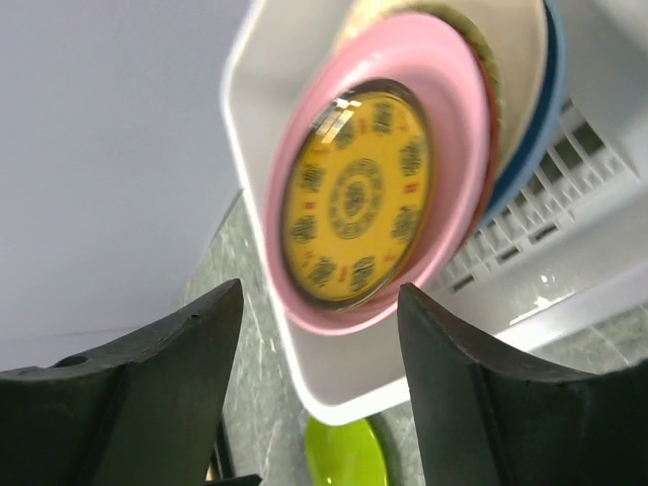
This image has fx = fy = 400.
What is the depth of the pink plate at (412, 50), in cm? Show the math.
Physical size ≈ 18.7 cm
Edges: (316, 332), (438, 19)
Size in pixels = √((438 − 316)² + (332 − 19)²) = 336 px
Depth = focal length × physical size ÷ size in pixels = 400 × 18.7 ÷ 336 = 22.3 cm
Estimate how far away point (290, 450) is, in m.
0.589
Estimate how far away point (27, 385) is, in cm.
4.6
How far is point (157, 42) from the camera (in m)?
0.482
